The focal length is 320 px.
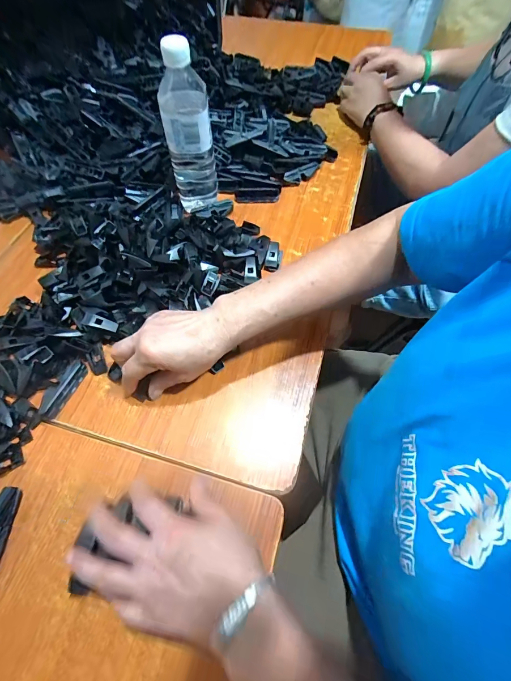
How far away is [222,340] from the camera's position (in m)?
0.328

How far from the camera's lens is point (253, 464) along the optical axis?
13.51 inches

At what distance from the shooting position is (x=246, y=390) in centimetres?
38.3

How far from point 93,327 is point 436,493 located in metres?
0.385

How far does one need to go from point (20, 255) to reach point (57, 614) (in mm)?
478

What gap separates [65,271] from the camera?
424 millimetres

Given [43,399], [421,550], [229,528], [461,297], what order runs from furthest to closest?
1. [43,399]
2. [229,528]
3. [461,297]
4. [421,550]

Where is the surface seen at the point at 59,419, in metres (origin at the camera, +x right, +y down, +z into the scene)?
(-0.225, 0.091, 0.367)

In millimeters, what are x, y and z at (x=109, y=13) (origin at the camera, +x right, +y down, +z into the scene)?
(-332, -740, 737)

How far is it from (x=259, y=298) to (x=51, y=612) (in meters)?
0.345

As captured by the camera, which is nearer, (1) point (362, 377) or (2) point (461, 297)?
(2) point (461, 297)

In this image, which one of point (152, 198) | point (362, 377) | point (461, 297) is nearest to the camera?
point (461, 297)

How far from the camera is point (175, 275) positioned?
435 millimetres

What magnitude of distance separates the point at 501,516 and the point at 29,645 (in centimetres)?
37.9

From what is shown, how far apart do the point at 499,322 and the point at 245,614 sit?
0.260m

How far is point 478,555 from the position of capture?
17.5cm

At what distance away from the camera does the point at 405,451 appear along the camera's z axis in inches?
9.79

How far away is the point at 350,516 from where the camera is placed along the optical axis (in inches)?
12.85

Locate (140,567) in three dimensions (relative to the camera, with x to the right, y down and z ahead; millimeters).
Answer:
(-93, 182, 255)

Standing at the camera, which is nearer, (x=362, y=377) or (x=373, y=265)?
(x=373, y=265)

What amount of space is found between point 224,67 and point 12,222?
0.534m

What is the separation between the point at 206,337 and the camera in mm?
325

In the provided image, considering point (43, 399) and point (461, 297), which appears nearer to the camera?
point (461, 297)
